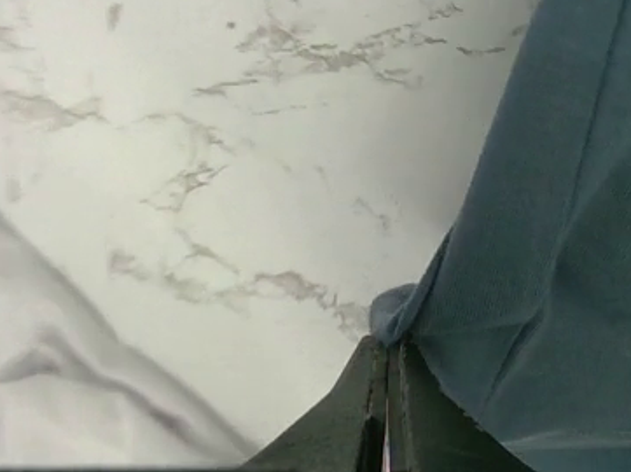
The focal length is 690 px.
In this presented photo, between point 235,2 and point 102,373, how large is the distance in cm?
18.3

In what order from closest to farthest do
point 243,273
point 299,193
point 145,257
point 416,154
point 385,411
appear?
point 385,411 → point 416,154 → point 299,193 → point 243,273 → point 145,257

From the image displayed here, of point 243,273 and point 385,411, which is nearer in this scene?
point 385,411

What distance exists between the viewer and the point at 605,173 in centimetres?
19.6

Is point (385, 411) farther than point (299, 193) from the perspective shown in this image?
No

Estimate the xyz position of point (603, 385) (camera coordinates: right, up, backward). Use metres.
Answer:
(0.087, -0.045, -0.196)

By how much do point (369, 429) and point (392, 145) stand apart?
0.592 feet

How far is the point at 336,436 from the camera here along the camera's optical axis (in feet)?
0.290

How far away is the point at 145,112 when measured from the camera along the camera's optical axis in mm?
316

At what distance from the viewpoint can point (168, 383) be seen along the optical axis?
0.334m

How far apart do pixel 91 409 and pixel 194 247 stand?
0.094 meters

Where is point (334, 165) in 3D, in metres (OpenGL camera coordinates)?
(0.008, 0.028, -0.274)

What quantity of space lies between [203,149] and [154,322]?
0.293ft

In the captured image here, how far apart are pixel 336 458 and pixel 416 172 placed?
7.36 inches

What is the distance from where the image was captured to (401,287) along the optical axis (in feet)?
0.875

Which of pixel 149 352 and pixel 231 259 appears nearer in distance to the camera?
pixel 231 259

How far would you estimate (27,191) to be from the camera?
0.362 meters

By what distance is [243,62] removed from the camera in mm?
287

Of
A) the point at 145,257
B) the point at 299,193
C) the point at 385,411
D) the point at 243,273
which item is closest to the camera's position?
the point at 385,411

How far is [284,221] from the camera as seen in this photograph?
290mm

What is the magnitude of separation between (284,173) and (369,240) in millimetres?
46

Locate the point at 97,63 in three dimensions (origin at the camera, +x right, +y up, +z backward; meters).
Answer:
(-0.098, 0.077, -0.325)

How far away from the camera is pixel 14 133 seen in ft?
1.178
